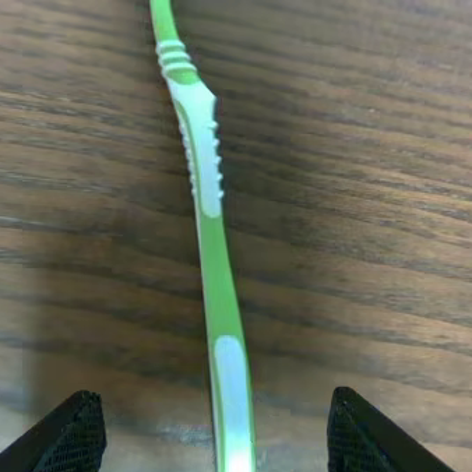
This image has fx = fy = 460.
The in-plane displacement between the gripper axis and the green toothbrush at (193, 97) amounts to 0.003 m to the left and 0.056 m up.
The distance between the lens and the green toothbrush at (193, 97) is 0.125 m.
